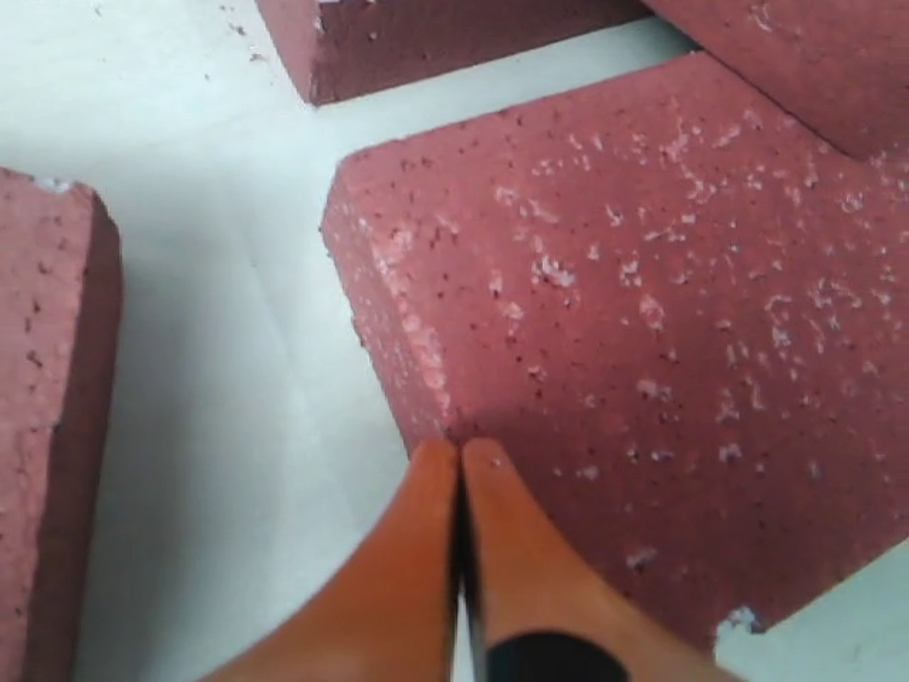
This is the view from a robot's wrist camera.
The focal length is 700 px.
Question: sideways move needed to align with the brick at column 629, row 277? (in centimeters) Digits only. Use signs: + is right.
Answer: 3.5

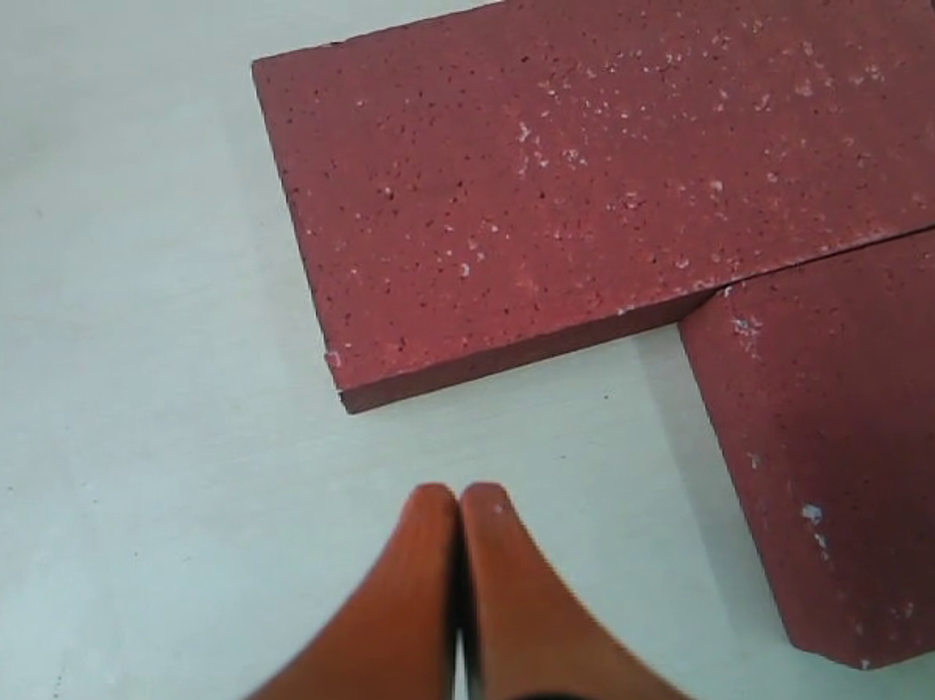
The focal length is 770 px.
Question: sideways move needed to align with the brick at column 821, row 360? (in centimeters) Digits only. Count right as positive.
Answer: 11.3

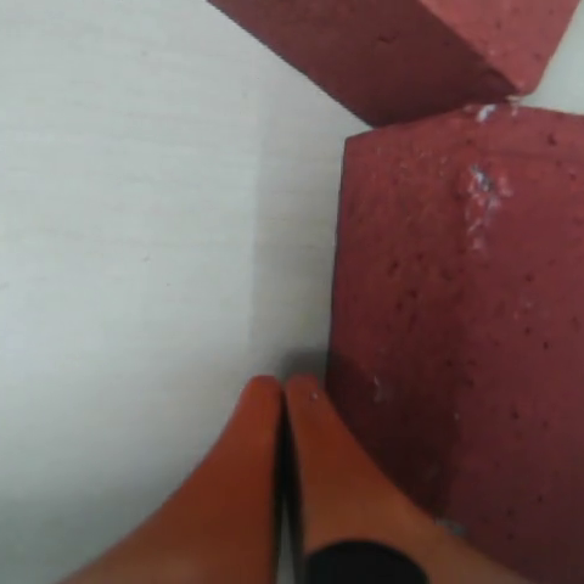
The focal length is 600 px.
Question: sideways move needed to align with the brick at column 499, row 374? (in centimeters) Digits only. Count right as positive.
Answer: 3.4

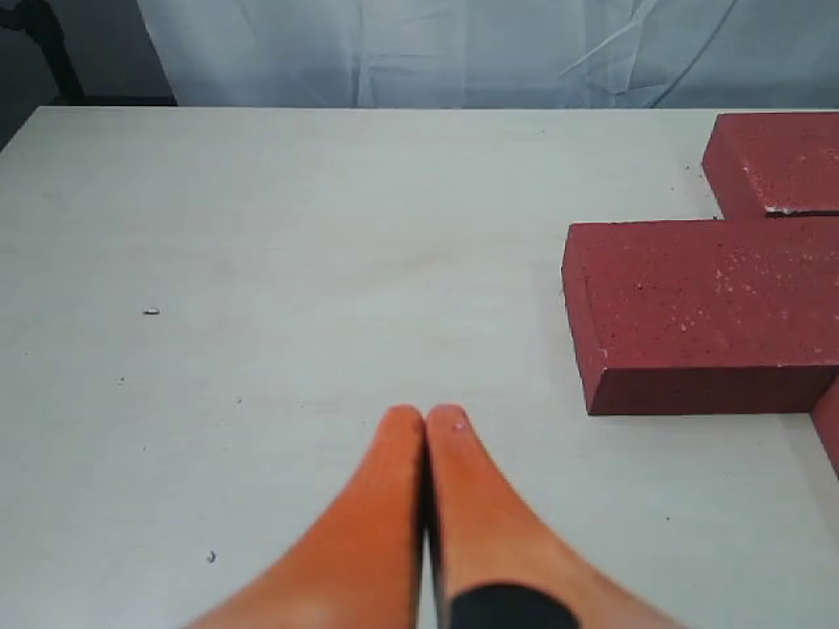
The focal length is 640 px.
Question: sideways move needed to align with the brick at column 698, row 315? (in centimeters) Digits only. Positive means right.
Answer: 15.9

